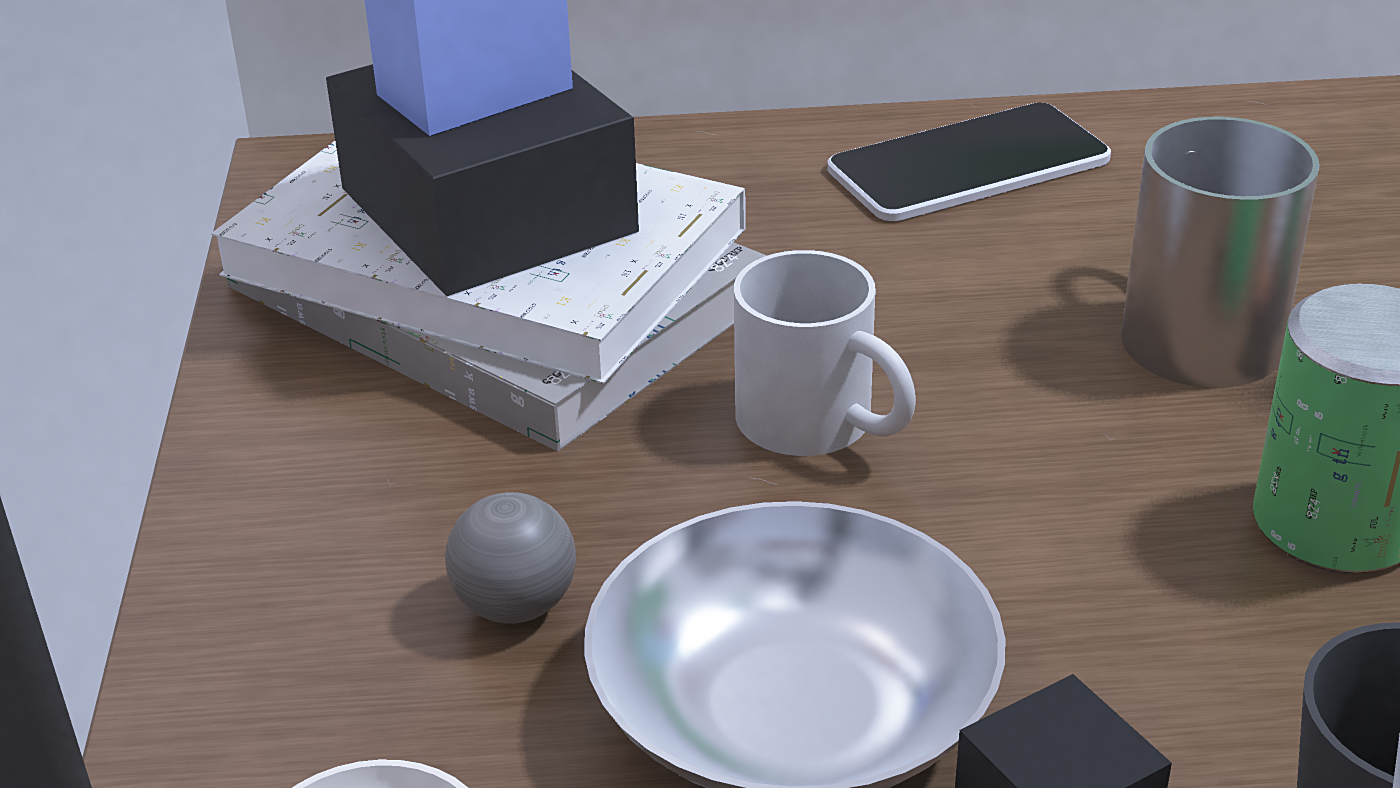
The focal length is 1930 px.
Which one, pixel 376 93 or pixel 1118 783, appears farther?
pixel 376 93

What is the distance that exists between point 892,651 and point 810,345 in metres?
0.16

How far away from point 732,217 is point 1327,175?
1.216 feet

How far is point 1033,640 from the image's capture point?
82.4cm

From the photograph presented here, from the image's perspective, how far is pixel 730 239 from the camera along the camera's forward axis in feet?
3.41

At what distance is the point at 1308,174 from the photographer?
37.08 inches

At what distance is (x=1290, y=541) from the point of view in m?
0.85

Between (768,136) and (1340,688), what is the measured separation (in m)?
0.61

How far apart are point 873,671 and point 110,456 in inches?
73.10

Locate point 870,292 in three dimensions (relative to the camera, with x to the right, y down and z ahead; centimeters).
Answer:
(8.0, -4.8, 91.0)

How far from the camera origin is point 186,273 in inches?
111.04

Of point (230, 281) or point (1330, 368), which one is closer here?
point (1330, 368)

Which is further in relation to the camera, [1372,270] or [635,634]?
[1372,270]

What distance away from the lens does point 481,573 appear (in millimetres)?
806

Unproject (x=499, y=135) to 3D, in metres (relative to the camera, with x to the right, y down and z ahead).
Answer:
(-0.098, -0.127, 0.945)

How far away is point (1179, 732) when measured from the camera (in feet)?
2.56

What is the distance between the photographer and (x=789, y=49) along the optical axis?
4.286 ft
